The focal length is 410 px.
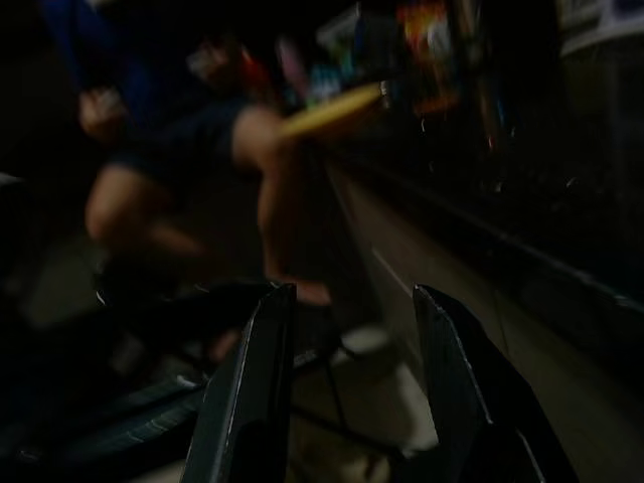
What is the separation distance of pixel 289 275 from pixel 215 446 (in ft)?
3.398

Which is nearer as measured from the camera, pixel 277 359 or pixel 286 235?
pixel 277 359

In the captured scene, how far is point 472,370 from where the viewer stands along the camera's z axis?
0.076 meters

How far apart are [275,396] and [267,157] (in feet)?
2.878

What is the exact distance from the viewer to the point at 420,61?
95.6 centimetres

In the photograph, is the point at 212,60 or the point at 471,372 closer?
the point at 471,372

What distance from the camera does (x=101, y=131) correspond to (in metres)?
1.070

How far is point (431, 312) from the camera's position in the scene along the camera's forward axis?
9.8 centimetres

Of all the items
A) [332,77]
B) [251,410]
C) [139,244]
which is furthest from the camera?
[332,77]

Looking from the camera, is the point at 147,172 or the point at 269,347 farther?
the point at 147,172

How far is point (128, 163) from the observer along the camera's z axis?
0.988 metres

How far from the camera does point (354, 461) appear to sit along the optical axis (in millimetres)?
956

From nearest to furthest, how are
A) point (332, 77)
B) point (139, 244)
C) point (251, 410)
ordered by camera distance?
1. point (251, 410)
2. point (139, 244)
3. point (332, 77)

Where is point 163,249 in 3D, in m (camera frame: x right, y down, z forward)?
(-0.379, 0.034, 0.953)

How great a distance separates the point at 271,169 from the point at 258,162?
0.042 meters

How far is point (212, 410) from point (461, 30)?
0.791 meters

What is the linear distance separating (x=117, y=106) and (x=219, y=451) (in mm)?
1199

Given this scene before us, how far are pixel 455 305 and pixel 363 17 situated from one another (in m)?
1.092

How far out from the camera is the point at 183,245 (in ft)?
3.207

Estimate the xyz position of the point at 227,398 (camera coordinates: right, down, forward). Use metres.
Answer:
(-0.017, 0.029, 0.071)

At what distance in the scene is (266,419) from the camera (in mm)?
68

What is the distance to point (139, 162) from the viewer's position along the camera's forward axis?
999mm

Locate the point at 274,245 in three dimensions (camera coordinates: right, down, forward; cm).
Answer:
(-12.8, 2.6, 103.6)
